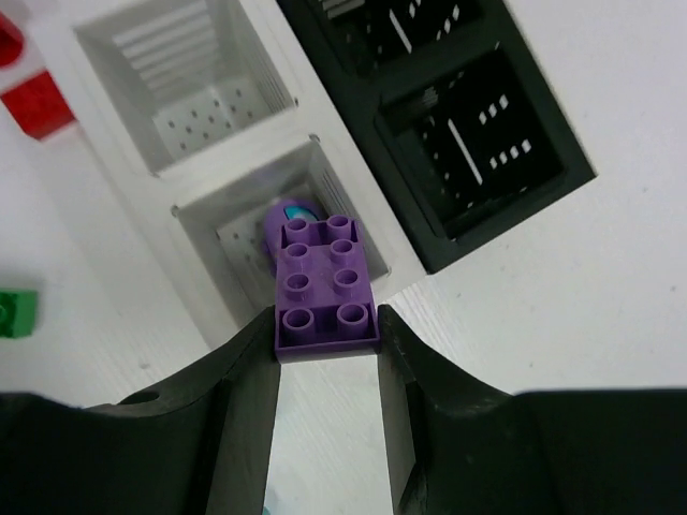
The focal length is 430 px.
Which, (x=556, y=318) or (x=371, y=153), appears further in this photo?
(x=556, y=318)

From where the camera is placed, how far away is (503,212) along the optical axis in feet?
0.707

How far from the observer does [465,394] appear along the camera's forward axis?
0.073 m

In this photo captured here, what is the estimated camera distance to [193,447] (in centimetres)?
6.1

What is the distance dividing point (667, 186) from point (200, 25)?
40.4 centimetres

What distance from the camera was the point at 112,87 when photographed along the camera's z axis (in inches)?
8.00

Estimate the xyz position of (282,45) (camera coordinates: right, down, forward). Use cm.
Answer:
(-3.0, -10.2, 20.1)

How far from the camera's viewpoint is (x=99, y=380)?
0.305m

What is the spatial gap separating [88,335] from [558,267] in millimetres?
376

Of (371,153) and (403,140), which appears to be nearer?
(371,153)

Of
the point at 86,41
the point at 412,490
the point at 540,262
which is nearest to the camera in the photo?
the point at 412,490

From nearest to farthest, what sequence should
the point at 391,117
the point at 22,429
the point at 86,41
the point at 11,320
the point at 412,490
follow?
the point at 22,429, the point at 412,490, the point at 86,41, the point at 391,117, the point at 11,320

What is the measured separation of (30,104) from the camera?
0.287m

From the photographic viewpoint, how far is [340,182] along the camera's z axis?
0.666 ft

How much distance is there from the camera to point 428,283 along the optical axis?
1.128 feet

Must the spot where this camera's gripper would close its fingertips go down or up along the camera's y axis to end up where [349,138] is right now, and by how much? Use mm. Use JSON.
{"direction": "up", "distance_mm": 78}

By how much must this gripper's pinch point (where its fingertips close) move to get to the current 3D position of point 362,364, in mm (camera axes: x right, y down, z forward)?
(18, 62, 185)

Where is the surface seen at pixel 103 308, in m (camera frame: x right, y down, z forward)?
(-0.177, 0.035, 0.307)

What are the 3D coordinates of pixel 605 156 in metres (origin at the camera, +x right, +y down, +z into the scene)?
(0.230, -0.092, 0.371)

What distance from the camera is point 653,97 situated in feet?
1.247

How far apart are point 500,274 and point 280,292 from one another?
264 mm

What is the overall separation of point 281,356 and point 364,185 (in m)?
0.107

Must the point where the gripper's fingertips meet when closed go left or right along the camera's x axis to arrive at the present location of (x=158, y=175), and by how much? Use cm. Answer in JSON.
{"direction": "left", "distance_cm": 8.0}

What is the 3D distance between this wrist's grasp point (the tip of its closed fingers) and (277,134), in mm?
97

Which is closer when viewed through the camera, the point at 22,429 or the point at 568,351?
the point at 22,429

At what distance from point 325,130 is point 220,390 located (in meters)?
0.152

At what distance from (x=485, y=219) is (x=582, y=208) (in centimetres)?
20.3
